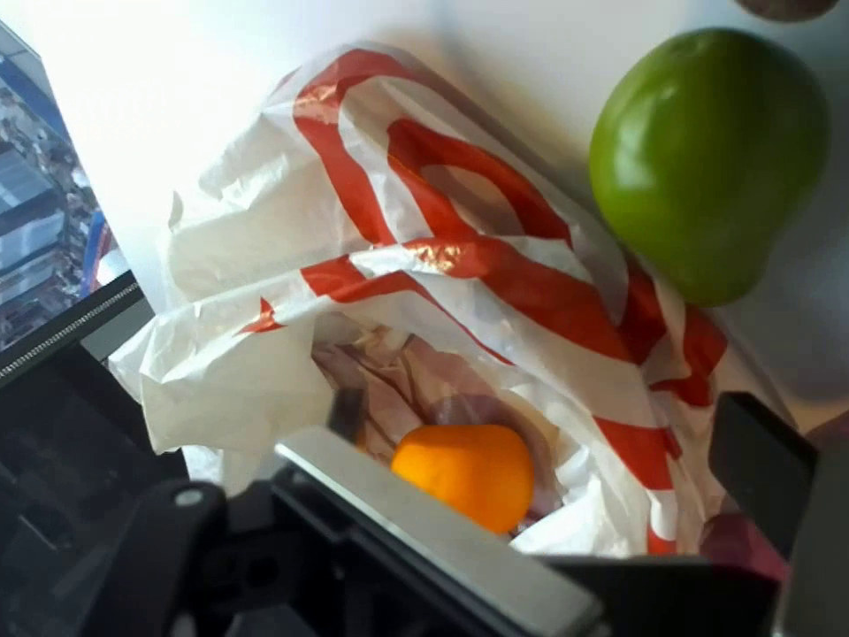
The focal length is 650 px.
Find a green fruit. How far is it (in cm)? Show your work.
Position in the image: (708, 149)
Edges: (609, 99), (795, 210)
Size in the image = √((795 - 609)² + (210 - 99)²) = 217 px
Physical size ≈ 6.3 cm
Distance from the camera = focal length · physical size / size in the image = 650 · 6.3 / 217 = 18.9 cm
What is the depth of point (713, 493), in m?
0.263
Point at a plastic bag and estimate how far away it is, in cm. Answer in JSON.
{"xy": [366, 219], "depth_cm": 29.6}
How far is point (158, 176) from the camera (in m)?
0.393
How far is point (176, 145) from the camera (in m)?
0.368
